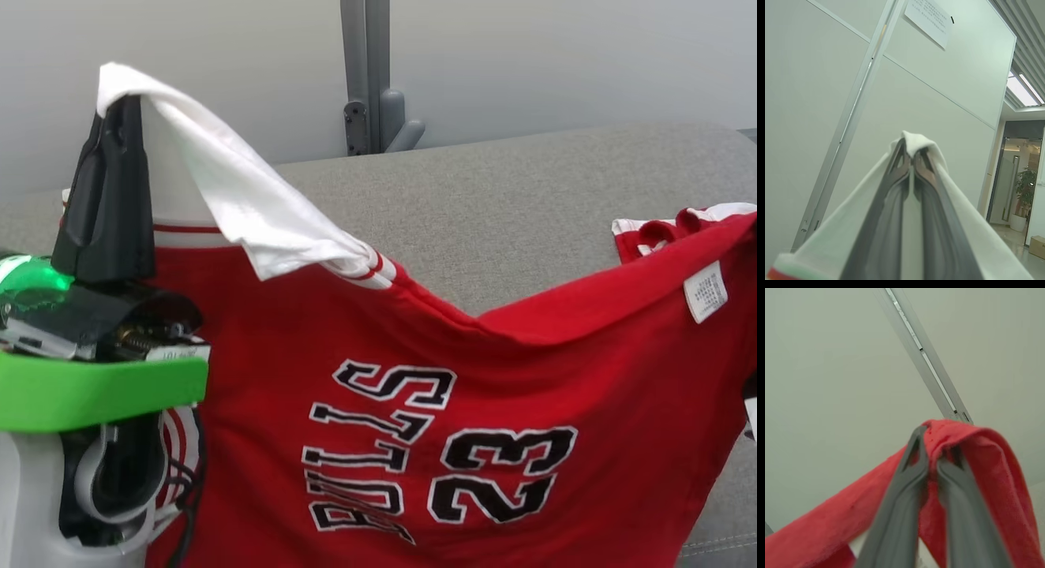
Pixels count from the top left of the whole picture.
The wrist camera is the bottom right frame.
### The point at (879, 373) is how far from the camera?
0.844 m

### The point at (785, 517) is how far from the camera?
1.159 m

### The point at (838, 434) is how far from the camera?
0.959 m

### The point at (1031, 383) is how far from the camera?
0.728 m

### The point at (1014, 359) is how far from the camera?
0.721 m

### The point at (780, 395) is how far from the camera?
0.976 m

